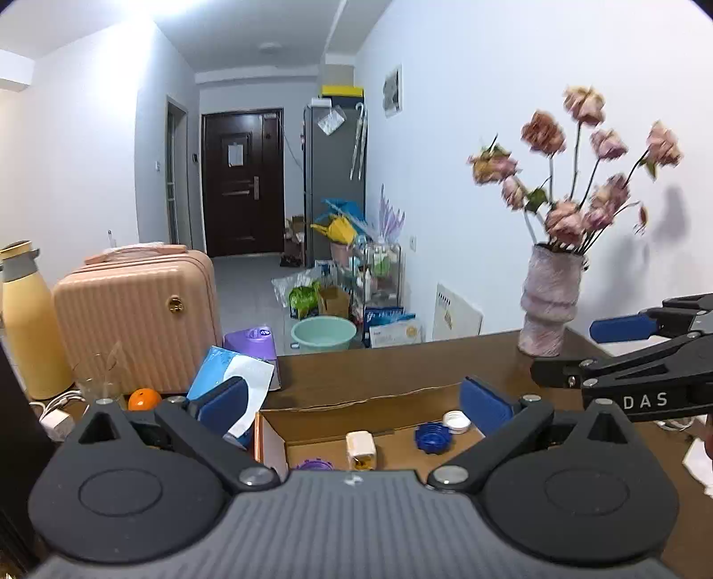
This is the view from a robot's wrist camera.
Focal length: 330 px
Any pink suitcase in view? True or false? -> true
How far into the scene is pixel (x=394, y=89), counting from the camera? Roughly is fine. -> The camera is 77 inches from pixel (x=394, y=89).
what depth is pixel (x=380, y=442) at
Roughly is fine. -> Close to 18 inches.
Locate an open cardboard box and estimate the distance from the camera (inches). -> (x=330, y=417), 17 inches
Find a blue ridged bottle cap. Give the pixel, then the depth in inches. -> (x=431, y=438), 17 inches
